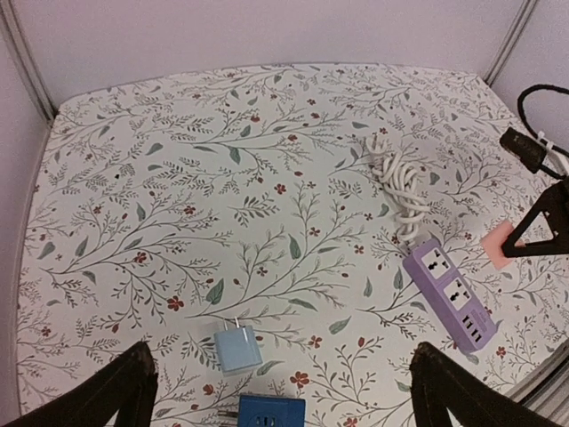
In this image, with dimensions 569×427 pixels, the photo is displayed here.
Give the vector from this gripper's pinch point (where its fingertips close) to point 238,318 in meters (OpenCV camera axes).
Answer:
(-0.049, 0.070, 0.230)

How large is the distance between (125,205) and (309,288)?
10.67 inches

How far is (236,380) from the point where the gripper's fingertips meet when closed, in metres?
0.24

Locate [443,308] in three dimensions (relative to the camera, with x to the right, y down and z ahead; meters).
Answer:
(0.200, 0.123, 0.326)

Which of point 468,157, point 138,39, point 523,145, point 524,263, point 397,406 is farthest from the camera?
point 468,157

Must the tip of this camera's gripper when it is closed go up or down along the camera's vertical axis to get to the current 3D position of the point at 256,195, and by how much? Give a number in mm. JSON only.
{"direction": "up", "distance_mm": 71}

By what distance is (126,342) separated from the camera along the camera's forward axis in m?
0.29

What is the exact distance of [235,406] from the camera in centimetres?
26.9

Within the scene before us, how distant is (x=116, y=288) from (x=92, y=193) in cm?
15.8

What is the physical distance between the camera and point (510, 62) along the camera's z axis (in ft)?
2.17

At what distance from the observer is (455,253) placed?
0.39 meters

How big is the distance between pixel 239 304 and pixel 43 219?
32.3 cm

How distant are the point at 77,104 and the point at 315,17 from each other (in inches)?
20.09

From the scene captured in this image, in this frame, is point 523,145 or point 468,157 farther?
point 468,157

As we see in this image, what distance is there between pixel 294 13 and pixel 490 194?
1.655 ft

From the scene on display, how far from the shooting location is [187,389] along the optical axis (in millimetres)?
272

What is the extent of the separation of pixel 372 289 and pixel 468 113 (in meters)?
0.53

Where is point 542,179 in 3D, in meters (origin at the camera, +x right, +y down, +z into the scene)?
(0.601, -0.068, 0.517)

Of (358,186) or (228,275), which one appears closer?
(228,275)

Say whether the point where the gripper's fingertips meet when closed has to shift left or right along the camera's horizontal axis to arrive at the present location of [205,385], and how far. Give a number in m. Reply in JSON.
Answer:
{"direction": "left", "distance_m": 0.081}

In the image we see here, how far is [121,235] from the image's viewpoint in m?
0.36

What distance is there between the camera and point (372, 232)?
0.40 metres

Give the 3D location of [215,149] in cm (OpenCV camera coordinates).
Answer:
(-10.1, -9.0, 45.2)

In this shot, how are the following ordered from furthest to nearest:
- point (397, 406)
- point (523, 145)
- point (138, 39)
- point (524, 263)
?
point (138, 39) → point (524, 263) → point (397, 406) → point (523, 145)

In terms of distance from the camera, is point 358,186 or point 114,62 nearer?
point 358,186

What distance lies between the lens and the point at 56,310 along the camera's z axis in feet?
0.96

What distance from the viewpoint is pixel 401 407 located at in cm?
27.7
